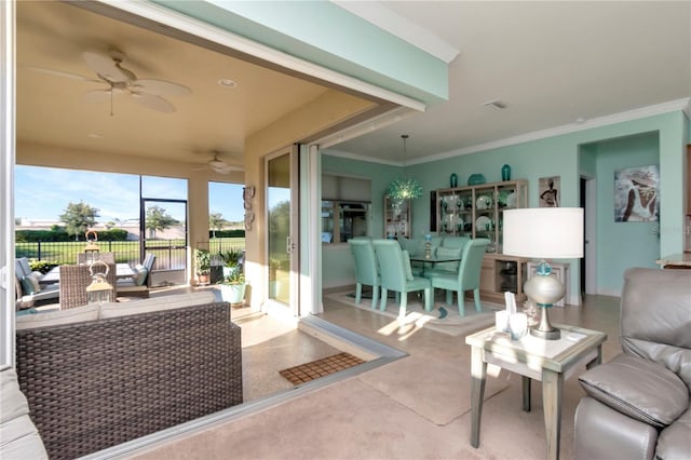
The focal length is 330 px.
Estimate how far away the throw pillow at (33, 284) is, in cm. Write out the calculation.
Edges: (32, 271), (32, 294)
True span ≈ 29.1 cm
Apparent span = 294 - 271 = 23 px
Depth = focal length × true span / apparent span = 330 × 29.1 / 23 = 417.5 cm
